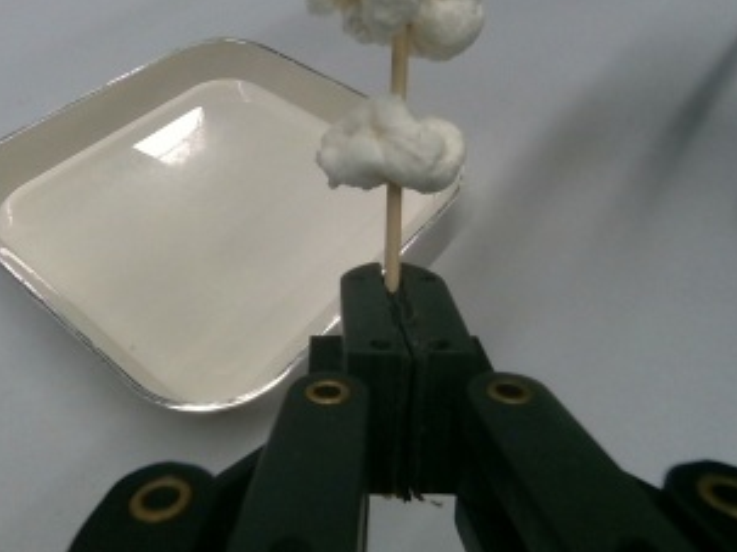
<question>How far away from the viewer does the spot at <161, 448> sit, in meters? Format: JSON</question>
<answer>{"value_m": 0.149}</answer>
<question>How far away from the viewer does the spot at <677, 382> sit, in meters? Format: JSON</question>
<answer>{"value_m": 0.180}</answer>
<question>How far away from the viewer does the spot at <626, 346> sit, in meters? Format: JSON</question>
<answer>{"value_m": 0.187}</answer>
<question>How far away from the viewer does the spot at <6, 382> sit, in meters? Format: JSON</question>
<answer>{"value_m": 0.155}</answer>
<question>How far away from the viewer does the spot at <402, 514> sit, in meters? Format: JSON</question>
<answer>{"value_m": 0.146}</answer>
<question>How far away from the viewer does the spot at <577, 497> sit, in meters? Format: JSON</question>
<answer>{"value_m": 0.054}</answer>
